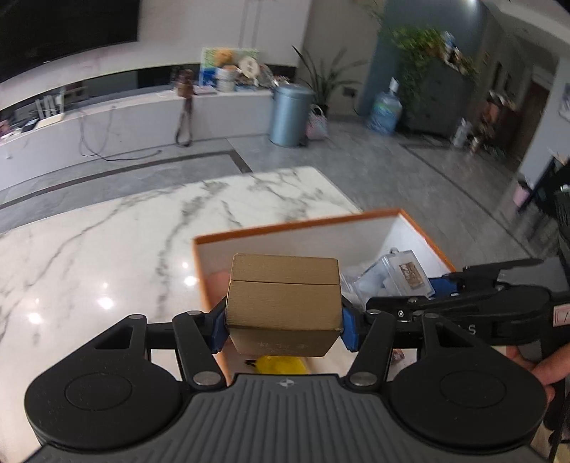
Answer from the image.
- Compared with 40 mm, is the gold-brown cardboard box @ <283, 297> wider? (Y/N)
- Y
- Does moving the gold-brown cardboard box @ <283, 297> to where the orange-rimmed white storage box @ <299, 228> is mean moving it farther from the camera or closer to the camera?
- Farther
